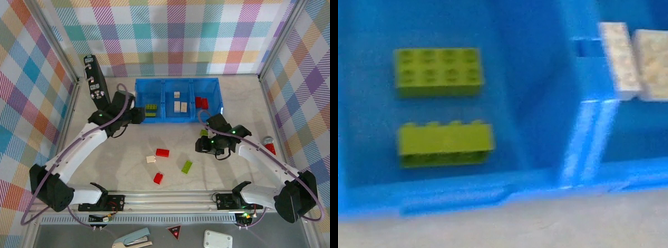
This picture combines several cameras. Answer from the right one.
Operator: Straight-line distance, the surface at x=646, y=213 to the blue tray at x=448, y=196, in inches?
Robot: 6.8 inches
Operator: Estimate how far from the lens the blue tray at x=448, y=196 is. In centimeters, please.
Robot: 26.6 centimeters
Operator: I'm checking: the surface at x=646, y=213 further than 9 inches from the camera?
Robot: Yes
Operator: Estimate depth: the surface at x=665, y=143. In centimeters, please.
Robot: 37.6 centimeters
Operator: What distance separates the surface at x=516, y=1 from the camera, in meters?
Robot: 0.333 meters
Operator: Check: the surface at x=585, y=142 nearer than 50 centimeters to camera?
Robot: Yes
